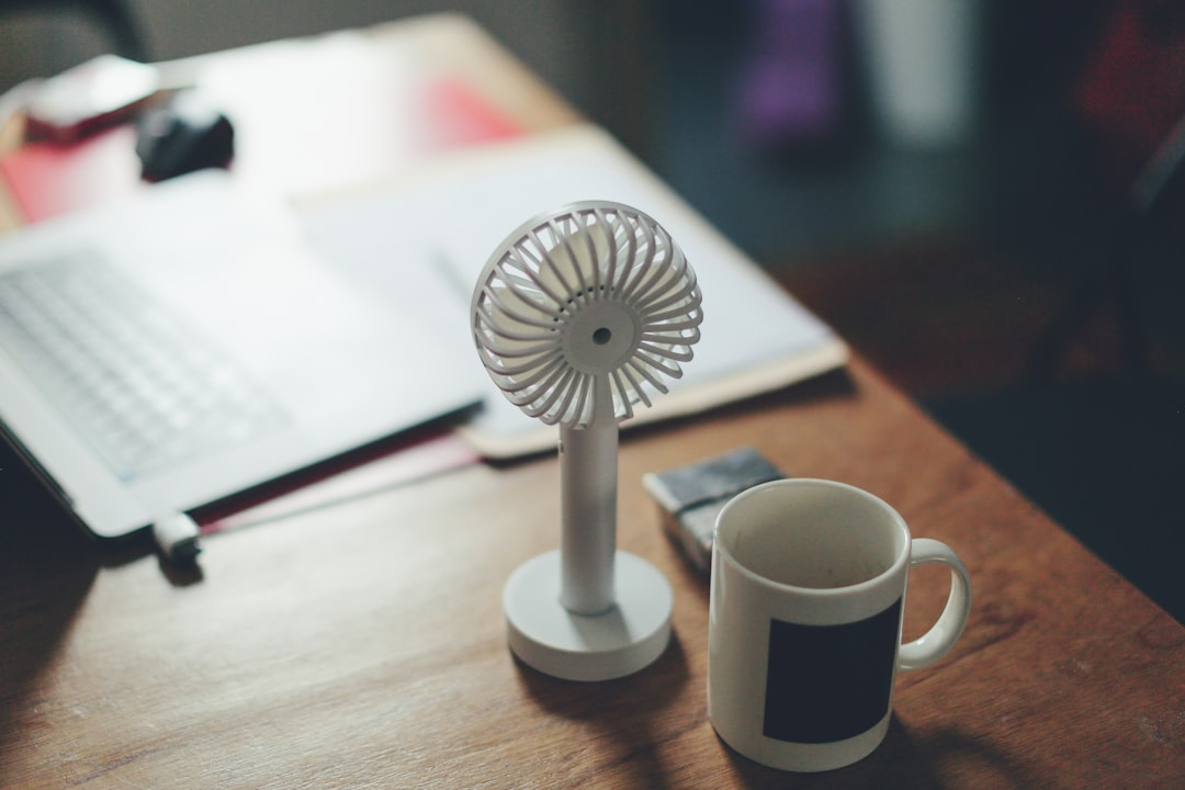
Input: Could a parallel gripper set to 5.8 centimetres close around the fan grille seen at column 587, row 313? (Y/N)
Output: N.
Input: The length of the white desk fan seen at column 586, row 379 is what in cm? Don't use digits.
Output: Twenty centimetres.
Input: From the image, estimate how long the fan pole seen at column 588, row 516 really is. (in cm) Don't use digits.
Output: Nine centimetres.
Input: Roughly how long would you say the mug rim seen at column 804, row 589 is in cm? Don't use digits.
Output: Eight centimetres.
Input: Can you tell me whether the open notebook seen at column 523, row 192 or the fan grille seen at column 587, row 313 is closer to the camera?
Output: The fan grille.
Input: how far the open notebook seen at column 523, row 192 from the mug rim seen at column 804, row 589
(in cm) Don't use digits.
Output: Sixty-two centimetres.
